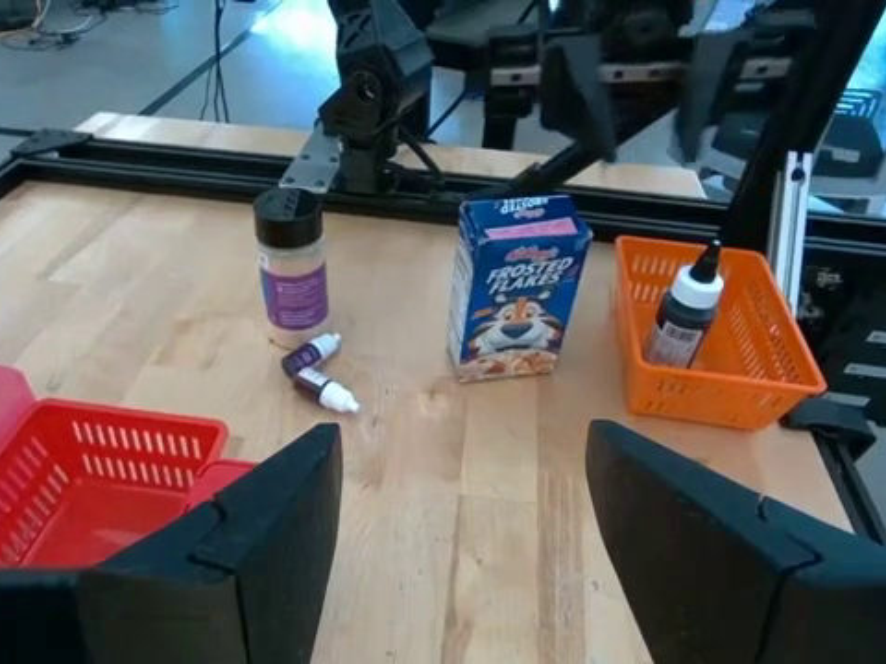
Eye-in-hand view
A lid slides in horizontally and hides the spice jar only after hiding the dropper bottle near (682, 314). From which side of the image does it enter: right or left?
right
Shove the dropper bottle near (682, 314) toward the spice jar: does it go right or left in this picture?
left
